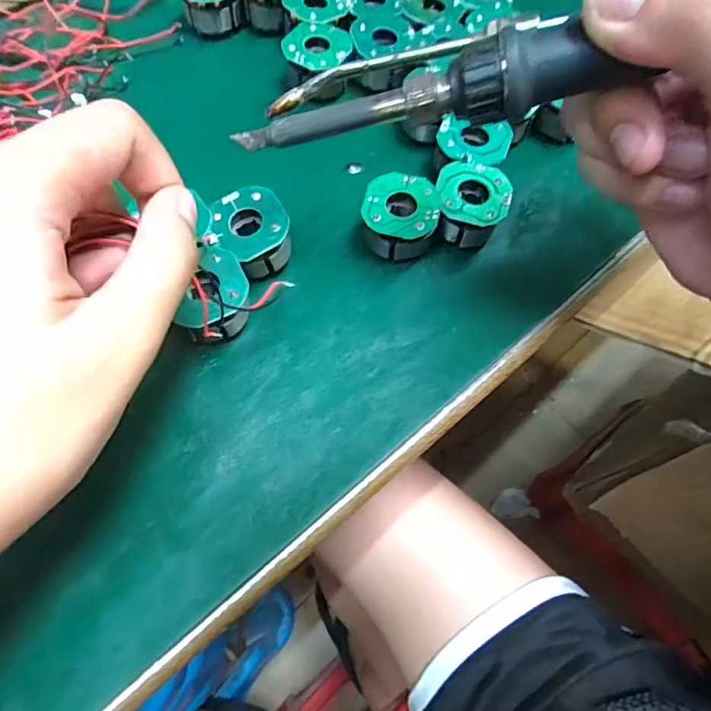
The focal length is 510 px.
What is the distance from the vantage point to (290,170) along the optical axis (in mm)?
232

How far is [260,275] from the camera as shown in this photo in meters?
0.20

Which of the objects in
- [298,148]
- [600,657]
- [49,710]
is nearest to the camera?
[49,710]

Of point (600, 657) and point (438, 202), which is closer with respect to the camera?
point (438, 202)

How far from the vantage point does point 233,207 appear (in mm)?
195

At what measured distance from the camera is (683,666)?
1.099ft

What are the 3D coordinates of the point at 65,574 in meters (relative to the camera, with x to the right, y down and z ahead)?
(-0.091, 0.069, 0.160)

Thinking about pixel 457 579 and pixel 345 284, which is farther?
pixel 457 579

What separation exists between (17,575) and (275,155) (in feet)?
0.63

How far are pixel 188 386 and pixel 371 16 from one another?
199mm

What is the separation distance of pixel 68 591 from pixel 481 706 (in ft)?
0.89

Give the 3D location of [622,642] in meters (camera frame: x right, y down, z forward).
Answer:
(0.179, 0.192, 0.340)

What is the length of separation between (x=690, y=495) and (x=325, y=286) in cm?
23.6

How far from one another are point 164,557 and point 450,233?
162 mm

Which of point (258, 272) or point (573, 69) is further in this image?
point (258, 272)

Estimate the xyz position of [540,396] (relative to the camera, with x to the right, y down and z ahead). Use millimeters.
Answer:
(377, 83, 1037)

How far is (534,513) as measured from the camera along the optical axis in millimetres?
900

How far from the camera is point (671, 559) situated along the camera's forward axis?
13.32 inches

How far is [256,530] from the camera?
0.17m

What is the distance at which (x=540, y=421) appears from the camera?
1037 mm

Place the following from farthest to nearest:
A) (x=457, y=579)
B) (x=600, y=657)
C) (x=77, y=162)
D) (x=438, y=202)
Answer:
(x=457, y=579), (x=600, y=657), (x=438, y=202), (x=77, y=162)

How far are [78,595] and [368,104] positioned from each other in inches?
6.75

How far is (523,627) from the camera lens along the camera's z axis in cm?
32.1
